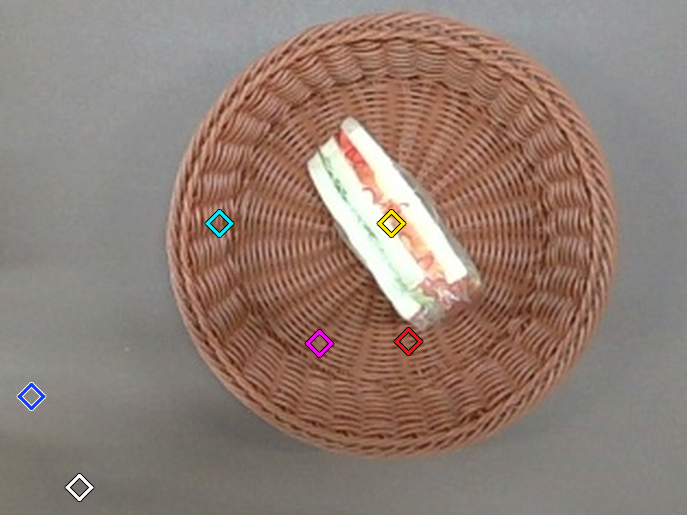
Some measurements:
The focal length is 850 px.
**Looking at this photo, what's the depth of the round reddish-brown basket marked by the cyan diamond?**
It's about 58.7 cm away.

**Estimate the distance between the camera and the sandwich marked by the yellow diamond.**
It's roughly 51.3 cm from the lens.

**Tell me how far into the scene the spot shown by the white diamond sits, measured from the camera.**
Looks like 64.0 cm.

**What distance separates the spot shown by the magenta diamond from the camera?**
Somewhere near 61.1 cm.

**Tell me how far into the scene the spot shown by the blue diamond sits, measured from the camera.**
Roughly 63.0 cm.

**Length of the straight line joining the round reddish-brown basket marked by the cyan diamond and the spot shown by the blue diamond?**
Approximately 20.2 cm.

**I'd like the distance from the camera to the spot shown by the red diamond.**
60.9 cm, roughly.

